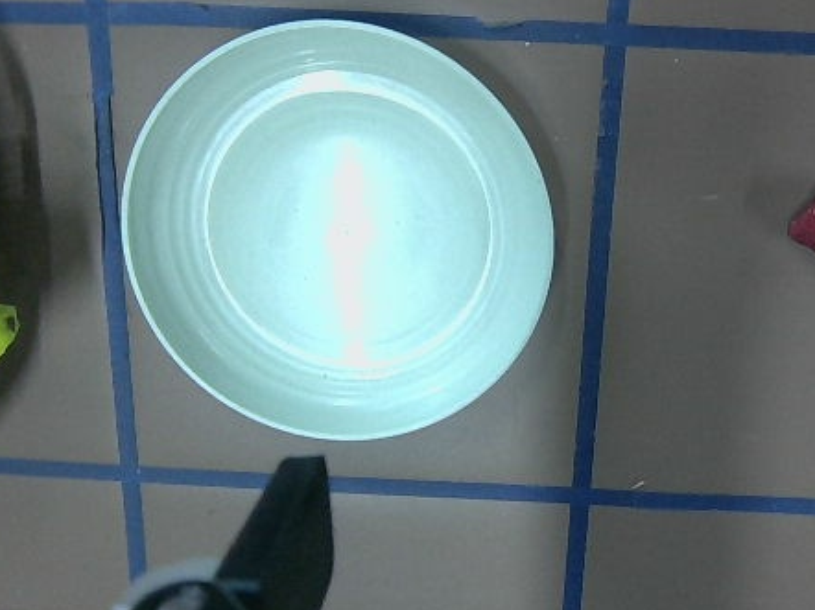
Question: What lateral offset separates the plate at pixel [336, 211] from the gripper's fingertips (cm)? A rough figure will do. Digits only. Use signs: + is left.
Answer: 11

Question: If the gripper moves 40 cm in the direction it points, is it still short of the plate, or not? Answer yes or no.
Answer: No.

